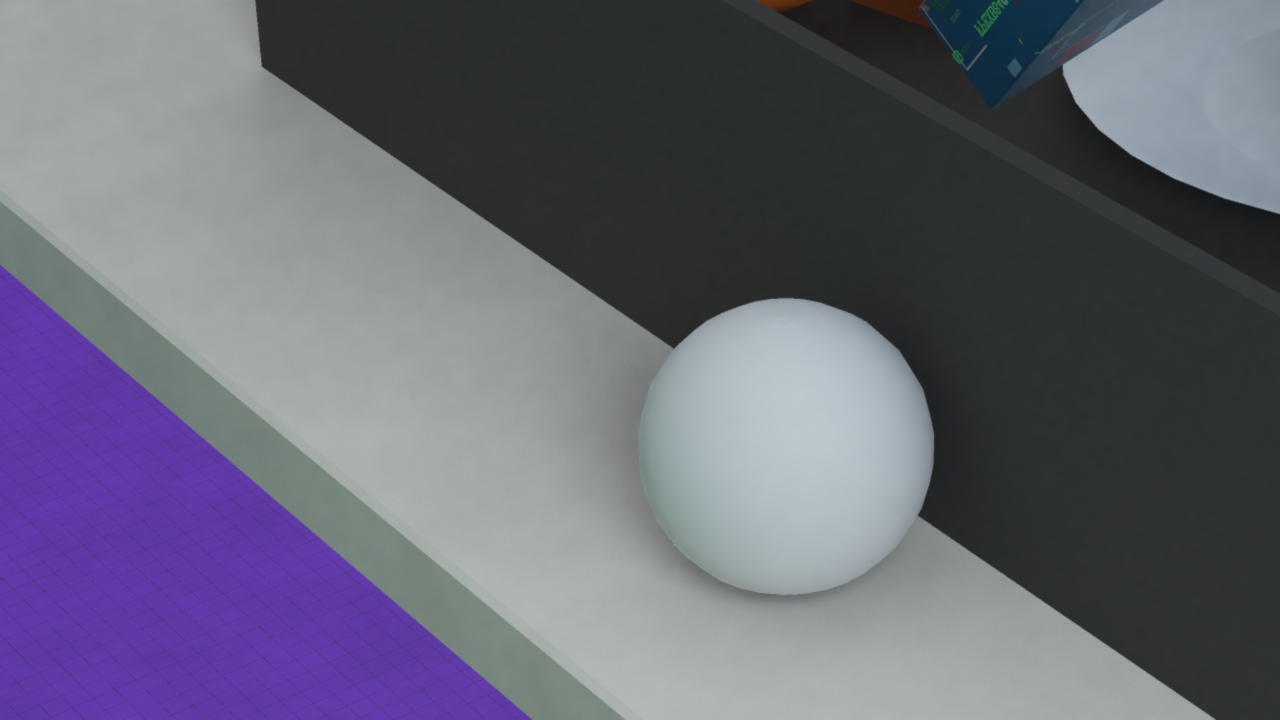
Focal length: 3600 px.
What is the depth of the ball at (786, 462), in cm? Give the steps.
Physical span ≈ 7.4 cm
Edge pixels: (786, 298), (786, 594)
Span in pixels = 594 − 298 = 296 px
Depth = focal length × physical span / span in pixels = 3600 × 7.4 / 296 = 90.0 cm
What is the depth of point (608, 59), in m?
0.994
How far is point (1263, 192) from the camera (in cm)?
104.9
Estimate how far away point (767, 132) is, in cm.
94.2
